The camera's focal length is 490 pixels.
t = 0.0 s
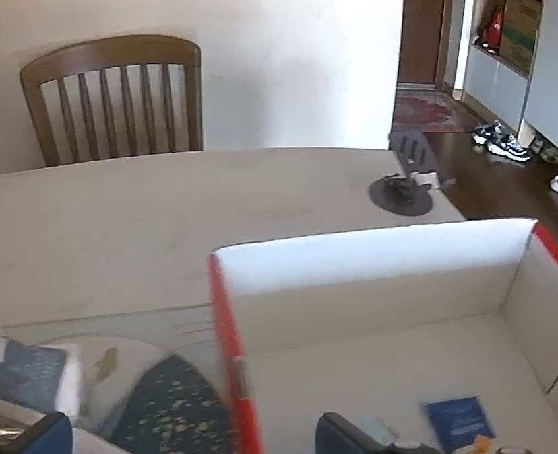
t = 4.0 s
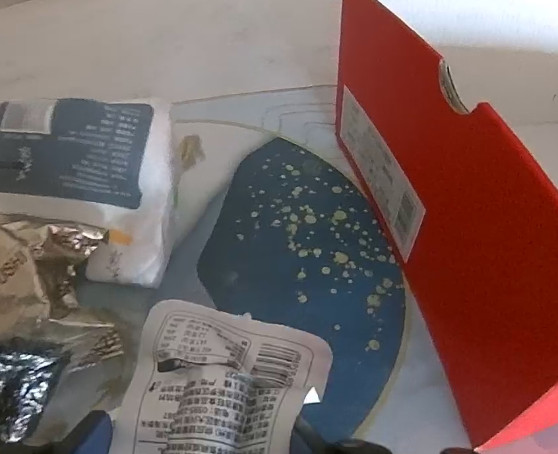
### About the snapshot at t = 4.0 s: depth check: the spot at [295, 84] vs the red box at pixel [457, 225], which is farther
It would be the spot at [295, 84].

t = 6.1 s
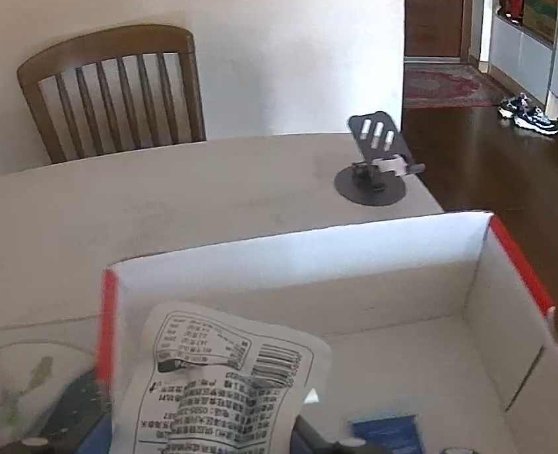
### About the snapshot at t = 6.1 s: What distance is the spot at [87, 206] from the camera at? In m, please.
About 0.554 m from the camera.

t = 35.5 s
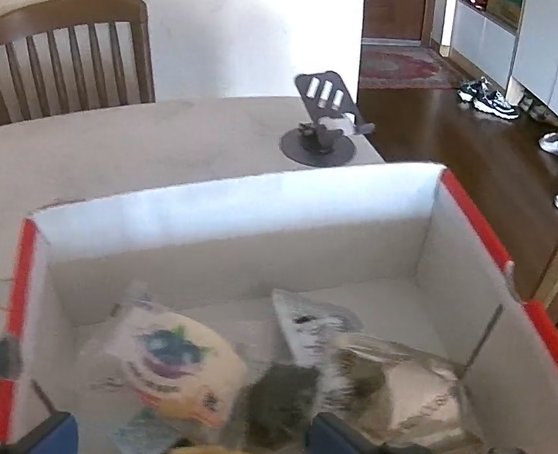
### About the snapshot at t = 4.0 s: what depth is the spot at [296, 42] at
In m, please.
About 0.399 m from the camera.

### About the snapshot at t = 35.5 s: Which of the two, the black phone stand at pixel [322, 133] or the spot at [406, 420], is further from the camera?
The black phone stand at pixel [322, 133], it's more distant.

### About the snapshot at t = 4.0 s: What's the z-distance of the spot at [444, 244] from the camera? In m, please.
The camera is 0.197 m from the spot at [444, 244].

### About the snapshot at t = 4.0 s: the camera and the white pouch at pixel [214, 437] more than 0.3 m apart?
No.

